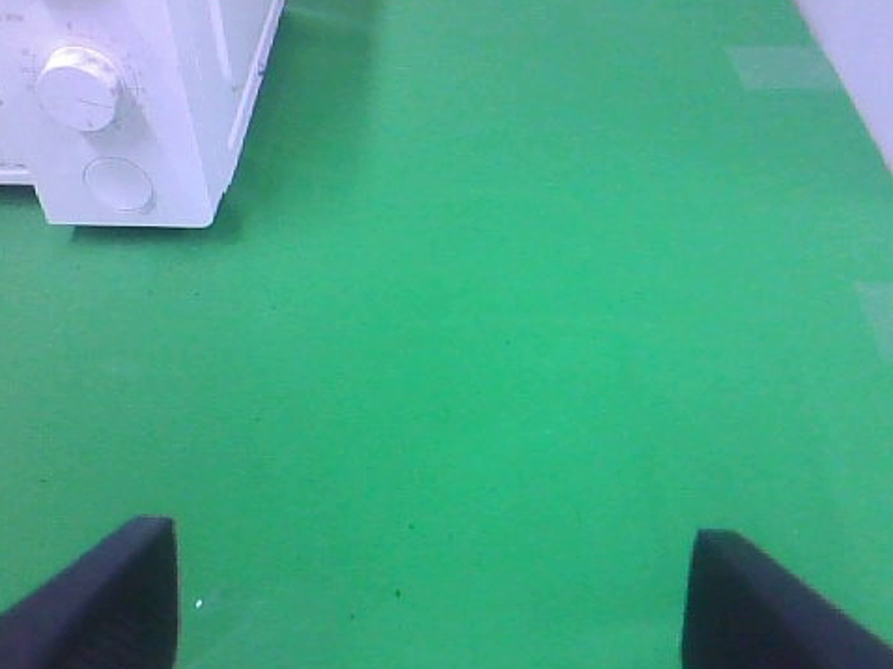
Input: Please say whether the microwave at [124, 64] lies to the right of the robot's hand.
Output: No
Input: How far should the end effector advance along its axis to be level with the microwave at [124, 64]? (in centimeters)
Output: 36.8
